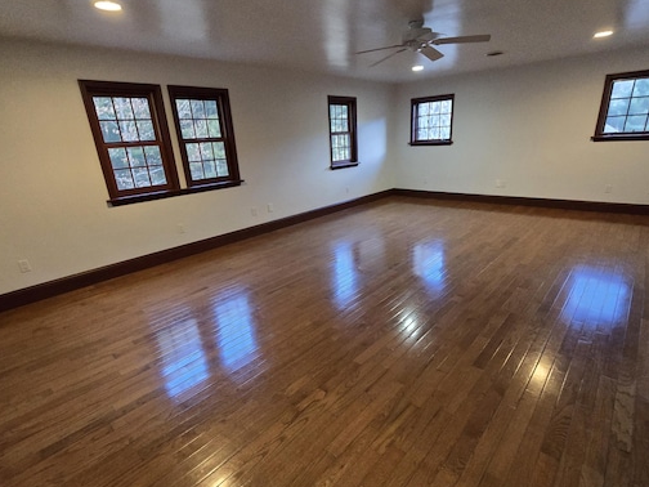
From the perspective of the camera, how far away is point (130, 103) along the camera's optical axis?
3.95 meters

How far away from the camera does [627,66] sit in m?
4.74

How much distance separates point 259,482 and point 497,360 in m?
1.58

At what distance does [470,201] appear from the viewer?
6742 mm

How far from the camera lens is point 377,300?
9.84ft

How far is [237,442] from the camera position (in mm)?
1657

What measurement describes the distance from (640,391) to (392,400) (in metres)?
1.38

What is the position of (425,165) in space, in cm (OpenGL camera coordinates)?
(220, 167, -726)

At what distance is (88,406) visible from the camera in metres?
1.99

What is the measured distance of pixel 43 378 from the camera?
2.27m

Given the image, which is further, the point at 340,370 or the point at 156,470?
the point at 340,370

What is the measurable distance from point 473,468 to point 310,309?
5.71 ft

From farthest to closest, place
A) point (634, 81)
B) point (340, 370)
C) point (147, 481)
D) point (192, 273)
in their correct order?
point (634, 81) → point (192, 273) → point (340, 370) → point (147, 481)

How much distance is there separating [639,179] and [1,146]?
7.89 metres

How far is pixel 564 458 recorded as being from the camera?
4.71ft

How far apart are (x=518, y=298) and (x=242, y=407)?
2.41 m

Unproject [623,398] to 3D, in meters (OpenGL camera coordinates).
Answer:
(1.63, -0.84, -1.73)

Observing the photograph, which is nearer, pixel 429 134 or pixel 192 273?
pixel 192 273

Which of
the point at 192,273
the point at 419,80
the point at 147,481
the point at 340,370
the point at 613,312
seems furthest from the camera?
the point at 419,80

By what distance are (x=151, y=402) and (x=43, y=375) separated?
3.09 ft

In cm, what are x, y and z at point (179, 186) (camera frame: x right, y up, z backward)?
(-184, 72, -438)

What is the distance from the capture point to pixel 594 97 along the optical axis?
16.7 feet

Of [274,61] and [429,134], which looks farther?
[429,134]
